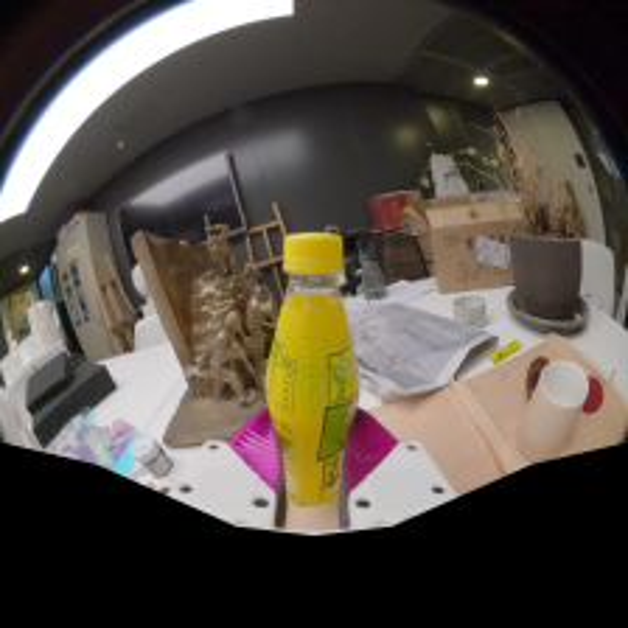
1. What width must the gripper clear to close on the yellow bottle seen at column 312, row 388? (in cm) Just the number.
4.2
